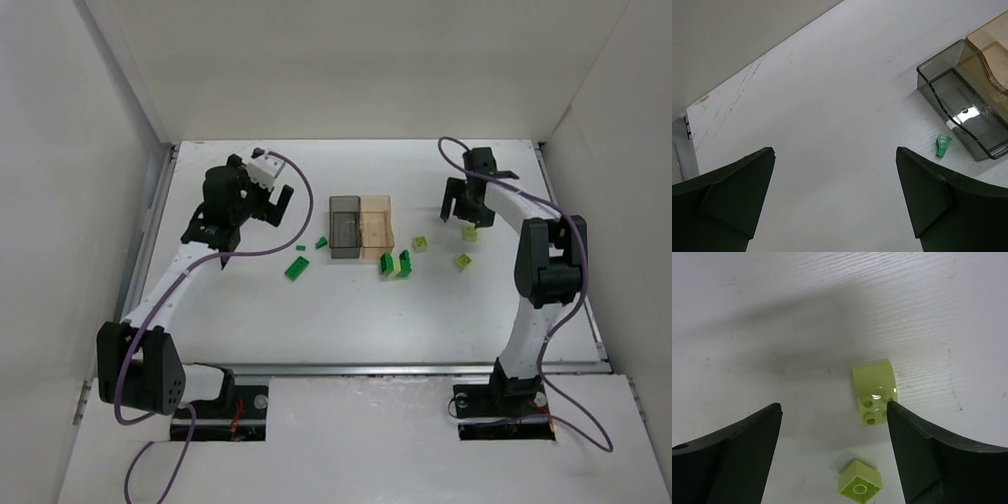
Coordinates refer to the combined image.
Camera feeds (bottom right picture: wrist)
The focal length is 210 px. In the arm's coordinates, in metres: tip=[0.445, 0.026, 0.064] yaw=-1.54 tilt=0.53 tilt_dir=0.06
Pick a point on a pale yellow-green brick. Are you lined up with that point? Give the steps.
Pale yellow-green brick: at (874, 393)
Spot straight below the gripper: (836, 388)
Offset right in the image ≈ 0.031 m
Offset up in the image ≈ 0.002 m
Image right, in the arm's axes = (cos(yaw), sin(yaw)) = (cos(-1.54), sin(-1.54)) = (0.031, -1.000)
Image up, in the arm's axes = (-sin(yaw), cos(yaw)) = (1.000, 0.031)
Move = offset right × image right + offset up × image up = 0.031 × (0.031, -1.000) + 0.002 × (1.000, 0.031) = (0.003, -0.031) m
Target = tip + move = (0.445, 0.026) + (0.003, -0.031) = (0.448, -0.005) m
Distance to move = √(0.003² + (-0.031)²) = 0.031 m
Lined up (within 0.02 m)? 0.031 ≥ 0.02, so no
